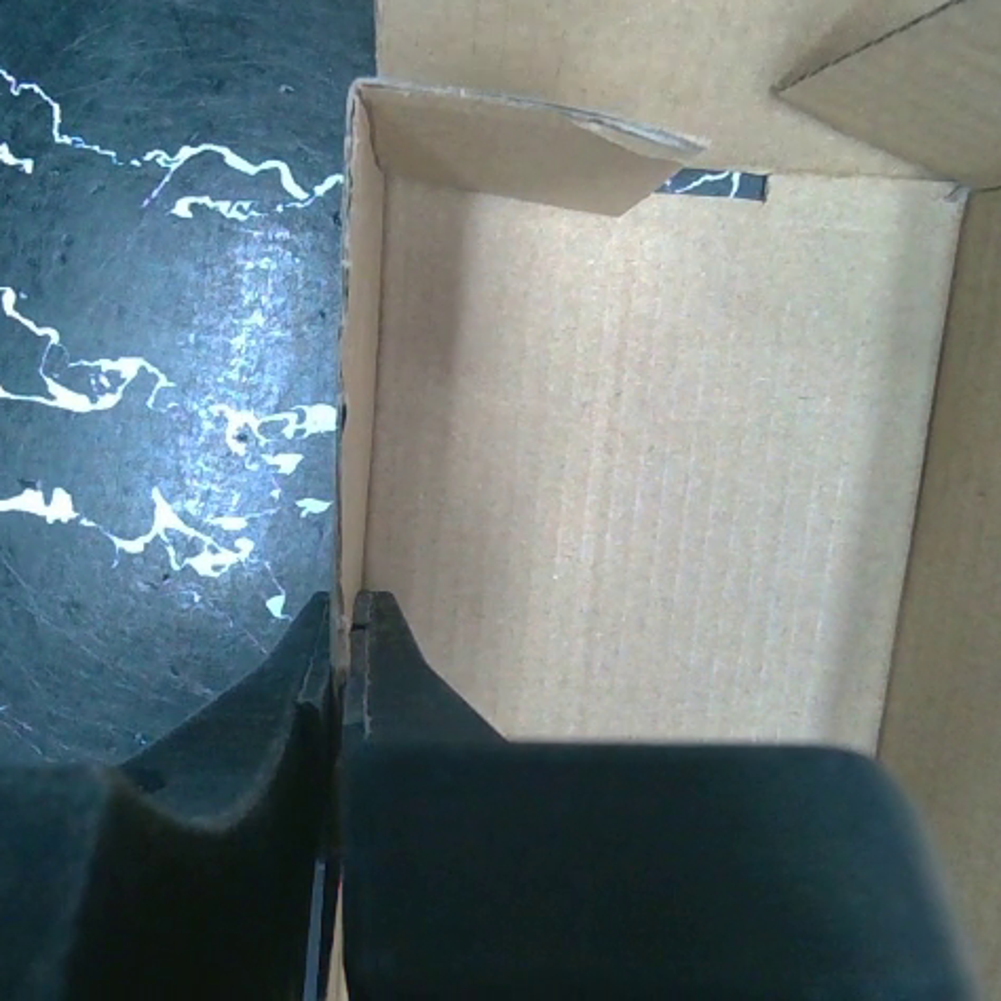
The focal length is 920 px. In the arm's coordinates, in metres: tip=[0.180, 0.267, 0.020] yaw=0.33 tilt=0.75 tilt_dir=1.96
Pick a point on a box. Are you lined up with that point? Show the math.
Box: pixel (818, 457)
Going straight down, the gripper lands at: (349, 604)
Error right in the picture ≈ 0.074 m
Error up in the picture ≈ 0.025 m
Picture right, in the arm's axes = (cos(yaw), sin(yaw)) = (cos(0.33), sin(0.33)) = (0.946, 0.324)
Picture up, in the arm's axes = (-sin(yaw), cos(yaw)) = (-0.324, 0.946)
Move = error right * picture right + error up * picture up = 0.074 * (0.946, 0.324) + 0.025 * (-0.324, 0.946) = (0.062, 0.048) m
Goal = tip + move = (0.180, 0.267) + (0.062, 0.048) = (0.242, 0.315) m
Distance to move = sqrt(0.062^2 + 0.048^2) = 0.078 m
Lined up (within 0.02 m)? 0.078 >= 0.02, so no
